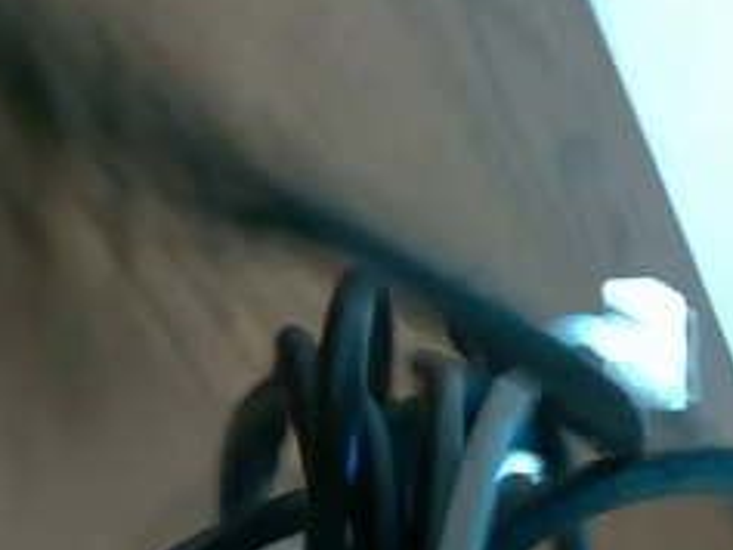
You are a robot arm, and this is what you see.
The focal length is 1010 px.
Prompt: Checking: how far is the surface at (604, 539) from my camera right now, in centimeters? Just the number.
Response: 65.7

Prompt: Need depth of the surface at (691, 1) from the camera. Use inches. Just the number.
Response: 23.0

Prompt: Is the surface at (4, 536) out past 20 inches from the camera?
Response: No.

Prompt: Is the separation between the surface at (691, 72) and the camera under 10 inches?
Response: No.

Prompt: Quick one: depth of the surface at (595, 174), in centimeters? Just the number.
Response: 62.0

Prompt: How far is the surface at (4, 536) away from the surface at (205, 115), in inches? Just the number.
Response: 6.0

